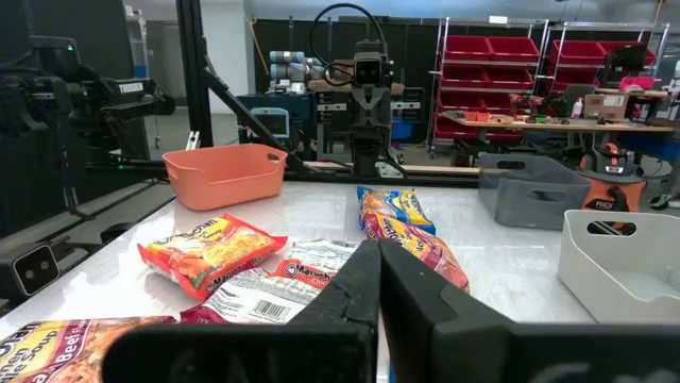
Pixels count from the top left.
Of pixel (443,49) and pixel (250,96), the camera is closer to pixel (250,96).
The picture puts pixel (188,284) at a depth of 0.36 meters.
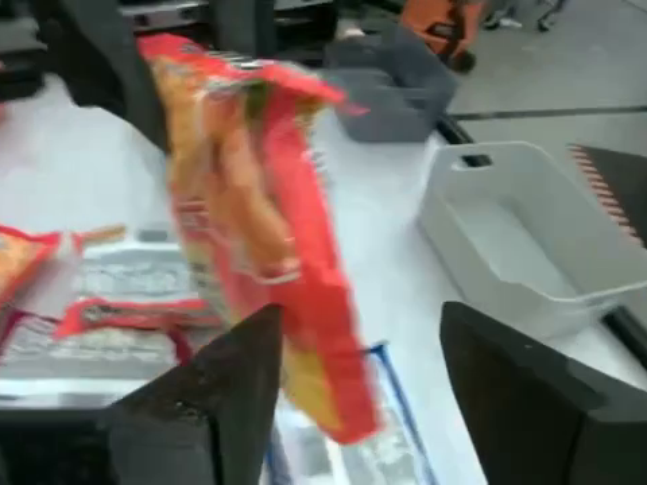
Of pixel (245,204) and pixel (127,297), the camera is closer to pixel (245,204).
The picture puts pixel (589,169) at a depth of 2.22 meters.
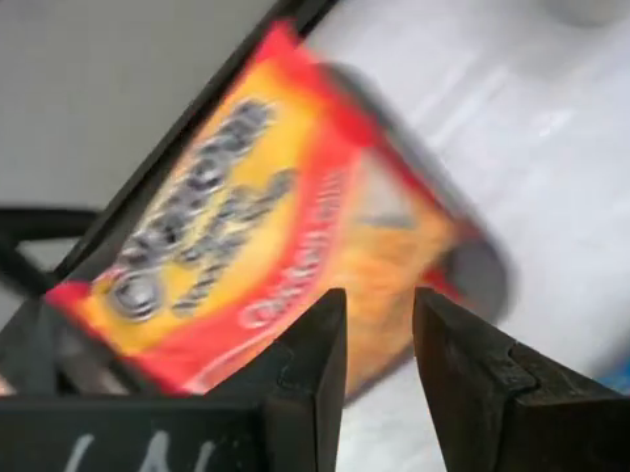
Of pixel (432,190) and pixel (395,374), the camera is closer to pixel (432,190).
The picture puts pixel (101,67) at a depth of 1.12 meters.
